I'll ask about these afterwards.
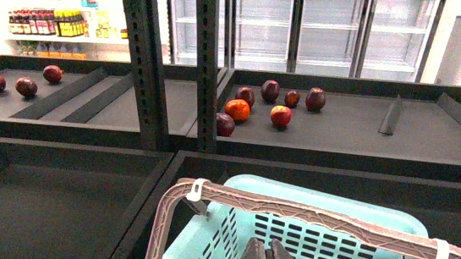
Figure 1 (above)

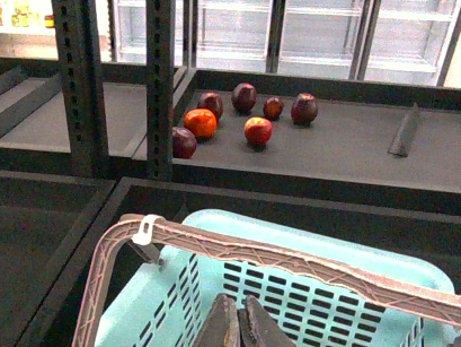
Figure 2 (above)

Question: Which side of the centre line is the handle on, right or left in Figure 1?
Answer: right

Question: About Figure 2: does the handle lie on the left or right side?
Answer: right

